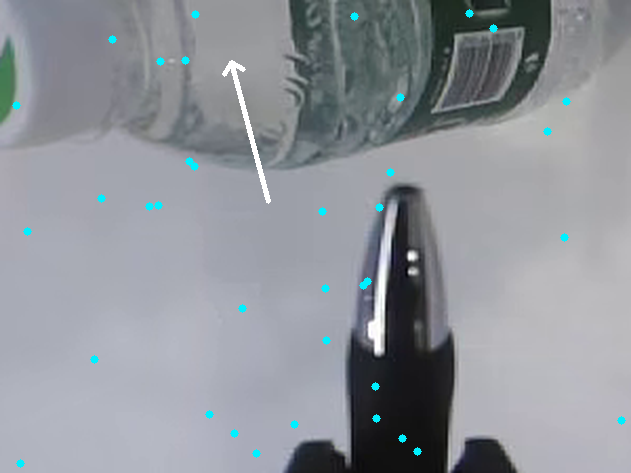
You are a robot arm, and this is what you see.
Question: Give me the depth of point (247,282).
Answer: 17.1 inches

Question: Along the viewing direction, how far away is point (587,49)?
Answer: 11.6 inches

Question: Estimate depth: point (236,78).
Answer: 8.1 inches

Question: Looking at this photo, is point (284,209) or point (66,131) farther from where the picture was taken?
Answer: point (284,209)

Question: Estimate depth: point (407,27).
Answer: 9.0 inches

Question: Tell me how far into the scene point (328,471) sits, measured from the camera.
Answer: 4.1 inches

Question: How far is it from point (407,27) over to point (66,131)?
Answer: 3.2 inches

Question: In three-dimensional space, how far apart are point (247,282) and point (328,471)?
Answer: 13.0 inches

